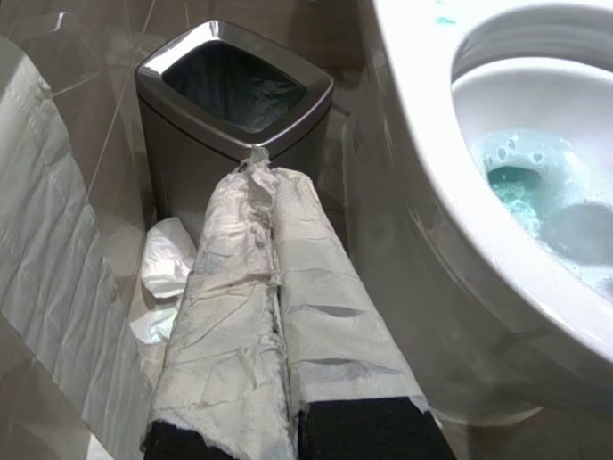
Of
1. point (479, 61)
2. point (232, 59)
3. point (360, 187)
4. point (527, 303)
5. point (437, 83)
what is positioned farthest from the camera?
point (360, 187)

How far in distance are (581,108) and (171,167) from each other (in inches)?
19.23

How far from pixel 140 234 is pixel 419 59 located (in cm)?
49.3

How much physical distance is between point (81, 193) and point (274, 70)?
485mm

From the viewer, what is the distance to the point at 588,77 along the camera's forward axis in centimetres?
69.4

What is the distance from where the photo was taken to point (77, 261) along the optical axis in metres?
0.32

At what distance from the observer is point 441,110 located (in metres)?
0.53

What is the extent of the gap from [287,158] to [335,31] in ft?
1.74

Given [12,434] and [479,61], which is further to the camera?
[479,61]

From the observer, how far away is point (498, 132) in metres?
0.73

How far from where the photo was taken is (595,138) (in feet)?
2.34

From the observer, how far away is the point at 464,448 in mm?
825

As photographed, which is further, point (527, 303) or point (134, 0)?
point (134, 0)

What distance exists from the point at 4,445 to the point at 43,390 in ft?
0.26

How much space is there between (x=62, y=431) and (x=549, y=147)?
639 mm

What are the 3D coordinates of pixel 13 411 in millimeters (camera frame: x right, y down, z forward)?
(-246, 154, 465)

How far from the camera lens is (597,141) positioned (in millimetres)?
714

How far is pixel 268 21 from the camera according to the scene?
112.5 cm

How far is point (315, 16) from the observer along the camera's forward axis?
111.3 centimetres

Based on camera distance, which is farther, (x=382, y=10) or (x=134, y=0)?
(x=134, y=0)

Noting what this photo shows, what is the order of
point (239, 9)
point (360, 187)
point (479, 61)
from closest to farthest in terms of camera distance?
1. point (479, 61)
2. point (360, 187)
3. point (239, 9)

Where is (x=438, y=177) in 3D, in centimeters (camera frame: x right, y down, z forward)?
(10.2, -4.2, 48.4)

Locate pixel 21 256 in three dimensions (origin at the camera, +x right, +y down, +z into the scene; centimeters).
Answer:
(-12.6, 1.2, 24.5)
